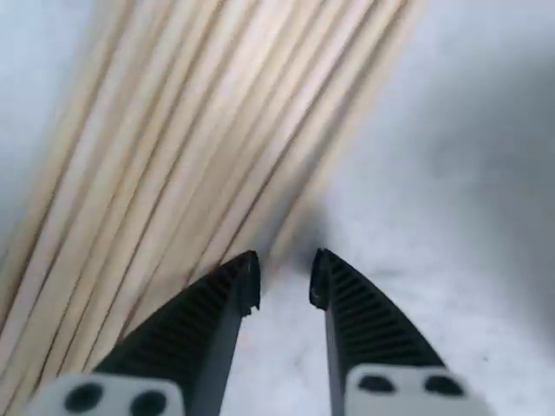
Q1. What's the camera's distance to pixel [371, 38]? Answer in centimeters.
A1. From the viewpoint of this photo, pixel [371, 38] is 12.0 centimeters away.

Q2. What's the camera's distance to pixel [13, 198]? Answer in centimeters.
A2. From the viewpoint of this photo, pixel [13, 198] is 13.9 centimeters away.

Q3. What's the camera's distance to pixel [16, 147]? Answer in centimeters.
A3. From the viewpoint of this photo, pixel [16, 147] is 13.5 centimeters away.

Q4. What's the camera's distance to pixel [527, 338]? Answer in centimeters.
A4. From the viewpoint of this photo, pixel [527, 338] is 13.8 centimeters away.

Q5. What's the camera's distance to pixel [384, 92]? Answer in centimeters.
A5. From the viewpoint of this photo, pixel [384, 92] is 12.4 centimeters away.

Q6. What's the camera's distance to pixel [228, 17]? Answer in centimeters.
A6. From the viewpoint of this photo, pixel [228, 17] is 12.1 centimeters away.

